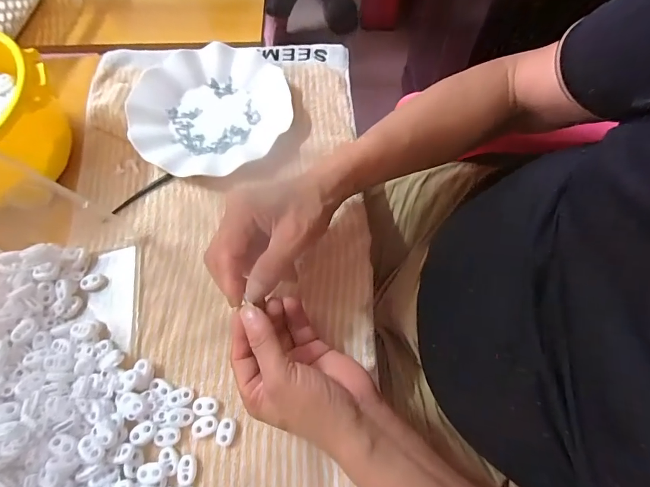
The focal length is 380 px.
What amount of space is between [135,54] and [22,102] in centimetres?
19.7

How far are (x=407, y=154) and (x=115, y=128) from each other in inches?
13.33

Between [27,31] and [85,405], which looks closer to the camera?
[85,405]

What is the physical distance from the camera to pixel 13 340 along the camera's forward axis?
1.100 feet

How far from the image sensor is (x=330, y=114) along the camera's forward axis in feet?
1.484

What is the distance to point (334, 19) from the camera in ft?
4.325

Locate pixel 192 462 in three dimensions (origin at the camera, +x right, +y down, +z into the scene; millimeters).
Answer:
(-112, 185, 319)

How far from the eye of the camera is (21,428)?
0.297 m

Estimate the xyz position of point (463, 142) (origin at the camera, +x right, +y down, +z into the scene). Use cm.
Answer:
(14.2, -10.3, 38.6)

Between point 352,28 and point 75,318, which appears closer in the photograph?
point 75,318

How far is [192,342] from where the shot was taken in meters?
0.361

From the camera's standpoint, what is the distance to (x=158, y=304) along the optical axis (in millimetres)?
374

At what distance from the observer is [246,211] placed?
29.3 cm

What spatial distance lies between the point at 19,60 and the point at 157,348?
304mm

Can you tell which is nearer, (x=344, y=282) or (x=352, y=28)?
(x=344, y=282)

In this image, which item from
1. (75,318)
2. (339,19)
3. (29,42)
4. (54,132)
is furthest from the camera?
(339,19)

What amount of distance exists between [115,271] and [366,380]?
26.8 cm

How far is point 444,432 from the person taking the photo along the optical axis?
0.366 m

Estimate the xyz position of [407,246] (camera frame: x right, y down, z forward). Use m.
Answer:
(0.102, 0.004, 0.463)

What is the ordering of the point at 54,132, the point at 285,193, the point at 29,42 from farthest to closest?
the point at 29,42
the point at 54,132
the point at 285,193

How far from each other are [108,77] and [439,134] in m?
0.416

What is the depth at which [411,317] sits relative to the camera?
41.2cm

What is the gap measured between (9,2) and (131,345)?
48.1cm
